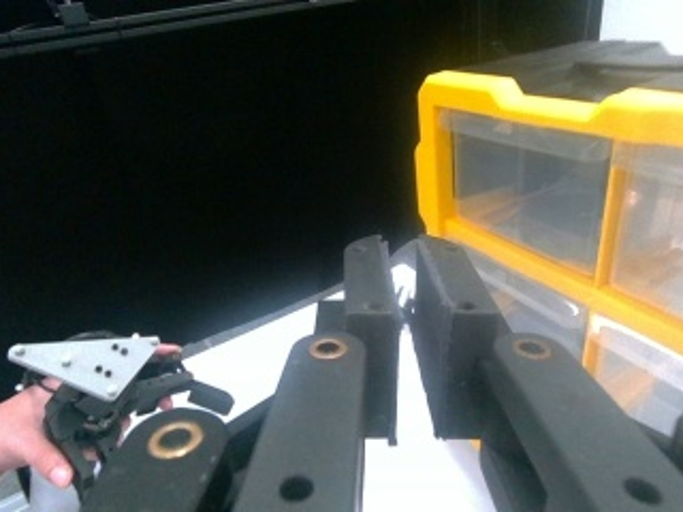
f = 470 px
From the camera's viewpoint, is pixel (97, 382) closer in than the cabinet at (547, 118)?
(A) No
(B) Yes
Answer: A
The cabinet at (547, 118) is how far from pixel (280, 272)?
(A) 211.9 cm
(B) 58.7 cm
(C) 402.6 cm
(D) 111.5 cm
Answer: D
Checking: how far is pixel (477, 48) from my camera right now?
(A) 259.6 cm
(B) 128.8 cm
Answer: B
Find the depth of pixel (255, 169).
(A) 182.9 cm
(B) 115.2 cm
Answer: B
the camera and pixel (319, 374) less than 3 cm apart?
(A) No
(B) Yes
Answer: A
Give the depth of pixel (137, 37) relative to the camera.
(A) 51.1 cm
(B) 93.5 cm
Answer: B
